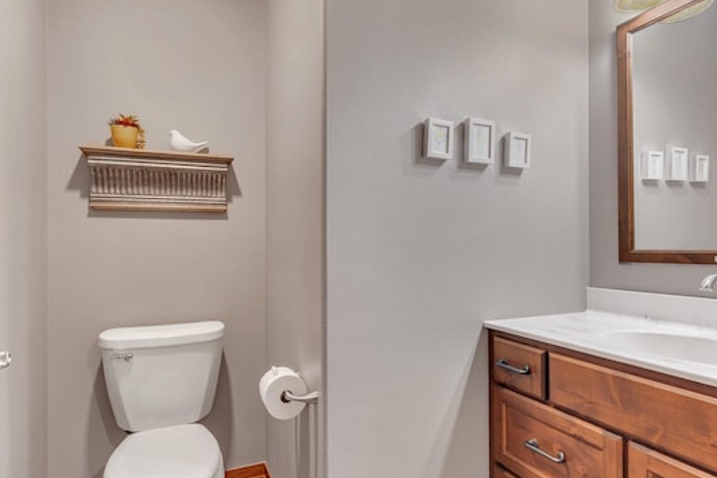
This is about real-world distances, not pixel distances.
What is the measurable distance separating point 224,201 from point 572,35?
5.44 ft

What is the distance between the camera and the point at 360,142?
4.06 feet

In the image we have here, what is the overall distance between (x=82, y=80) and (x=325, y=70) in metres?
1.25

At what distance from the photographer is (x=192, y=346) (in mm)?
1724

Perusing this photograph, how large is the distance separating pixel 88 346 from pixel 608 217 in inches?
88.6

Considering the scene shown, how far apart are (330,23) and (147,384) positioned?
154 centimetres

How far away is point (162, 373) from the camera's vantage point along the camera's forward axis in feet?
5.48

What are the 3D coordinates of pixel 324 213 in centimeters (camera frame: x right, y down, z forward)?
(-10, -8, 120)

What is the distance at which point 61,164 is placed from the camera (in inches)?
67.2

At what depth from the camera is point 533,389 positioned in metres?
1.23

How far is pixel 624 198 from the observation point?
156 centimetres

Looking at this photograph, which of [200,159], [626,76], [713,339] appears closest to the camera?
[713,339]

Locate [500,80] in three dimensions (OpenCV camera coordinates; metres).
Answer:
(0.51, -0.57, 1.47)

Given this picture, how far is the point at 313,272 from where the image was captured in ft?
4.27

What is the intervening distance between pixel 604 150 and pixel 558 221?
35cm

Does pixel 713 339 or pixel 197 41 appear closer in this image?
pixel 713 339

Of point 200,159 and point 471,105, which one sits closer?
point 471,105

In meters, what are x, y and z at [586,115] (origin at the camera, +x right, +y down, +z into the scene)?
(0.93, -0.50, 1.68)

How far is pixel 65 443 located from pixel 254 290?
3.35 feet

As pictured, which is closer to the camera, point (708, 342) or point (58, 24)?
point (708, 342)

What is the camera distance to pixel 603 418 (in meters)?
1.04

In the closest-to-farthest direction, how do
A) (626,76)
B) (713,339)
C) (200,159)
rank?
(713,339) → (626,76) → (200,159)

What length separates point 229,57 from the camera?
6.61ft
